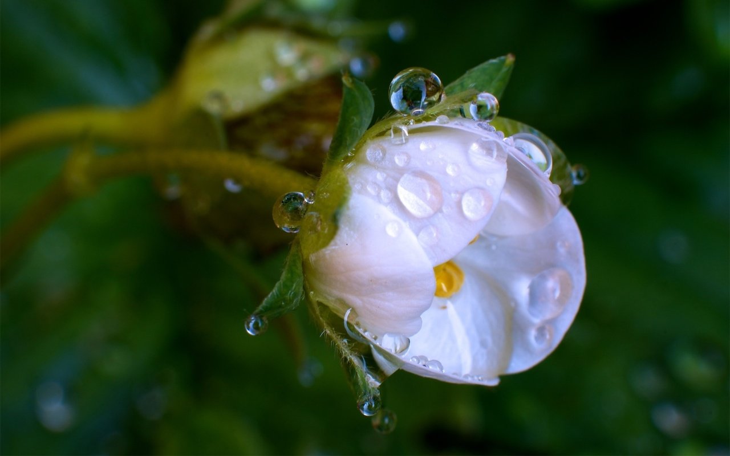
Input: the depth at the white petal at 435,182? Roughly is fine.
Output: 0.05 m
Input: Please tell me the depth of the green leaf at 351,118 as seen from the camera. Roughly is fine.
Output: 0.06 m
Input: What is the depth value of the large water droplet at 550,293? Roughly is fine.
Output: 0.06 m
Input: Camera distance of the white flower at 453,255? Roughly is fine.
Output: 0.05 m
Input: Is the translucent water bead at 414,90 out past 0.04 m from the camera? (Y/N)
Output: Y
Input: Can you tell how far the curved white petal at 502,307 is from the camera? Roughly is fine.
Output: 0.06 m
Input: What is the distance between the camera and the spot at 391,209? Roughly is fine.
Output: 0.05 m
